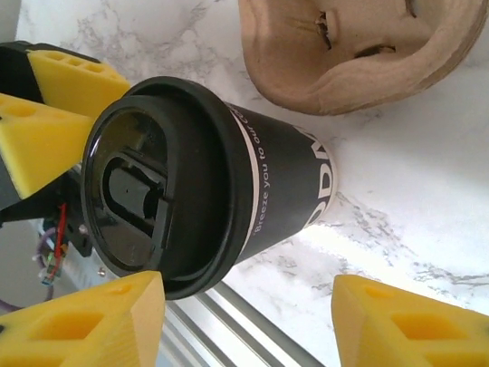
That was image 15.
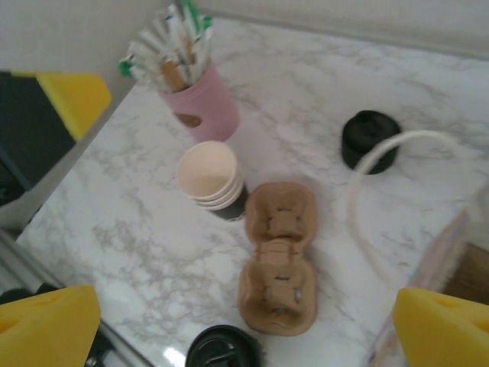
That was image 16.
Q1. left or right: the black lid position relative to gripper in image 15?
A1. left

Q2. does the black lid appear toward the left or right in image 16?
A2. right

